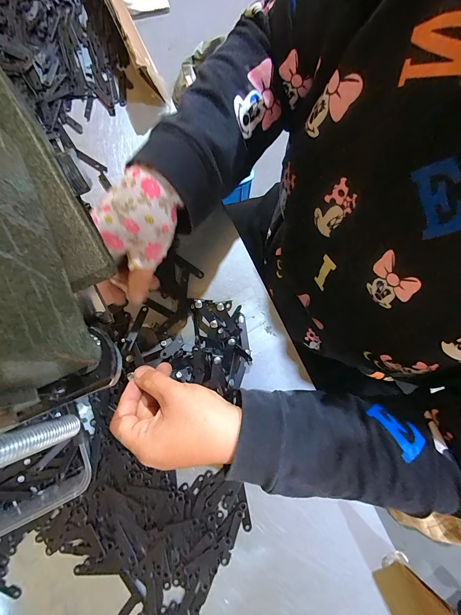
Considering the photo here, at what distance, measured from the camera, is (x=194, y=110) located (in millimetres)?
256

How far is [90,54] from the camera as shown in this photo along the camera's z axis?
40.4cm

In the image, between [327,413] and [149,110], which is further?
[149,110]

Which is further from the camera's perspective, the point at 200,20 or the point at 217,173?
the point at 200,20

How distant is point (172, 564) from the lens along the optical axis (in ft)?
0.939

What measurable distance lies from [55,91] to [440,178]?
0.466 m

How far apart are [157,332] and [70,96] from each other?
0.345m

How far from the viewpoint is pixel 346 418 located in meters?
0.250

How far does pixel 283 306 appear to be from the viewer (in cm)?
47.0

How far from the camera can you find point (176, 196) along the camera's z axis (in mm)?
247

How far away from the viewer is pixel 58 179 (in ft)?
0.477

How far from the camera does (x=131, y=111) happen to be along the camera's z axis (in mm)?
390

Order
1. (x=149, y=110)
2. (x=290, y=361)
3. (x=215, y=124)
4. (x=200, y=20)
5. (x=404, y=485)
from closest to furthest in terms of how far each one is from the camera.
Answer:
(x=404, y=485)
(x=215, y=124)
(x=290, y=361)
(x=149, y=110)
(x=200, y=20)

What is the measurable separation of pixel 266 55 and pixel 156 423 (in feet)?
1.119

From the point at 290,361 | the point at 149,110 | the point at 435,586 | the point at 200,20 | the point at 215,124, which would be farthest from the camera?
the point at 200,20

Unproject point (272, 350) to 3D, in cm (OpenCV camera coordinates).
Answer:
(4.7, 4.8, 32.7)

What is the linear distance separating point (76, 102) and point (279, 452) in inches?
19.01

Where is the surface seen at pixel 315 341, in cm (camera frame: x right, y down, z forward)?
(13.1, 5.2, 45.5)

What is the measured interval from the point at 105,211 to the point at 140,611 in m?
0.373

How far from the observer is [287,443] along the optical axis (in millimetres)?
226

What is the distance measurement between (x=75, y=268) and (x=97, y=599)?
32.4 cm

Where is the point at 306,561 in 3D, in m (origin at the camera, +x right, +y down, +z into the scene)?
(0.075, 0.253, 0.292)
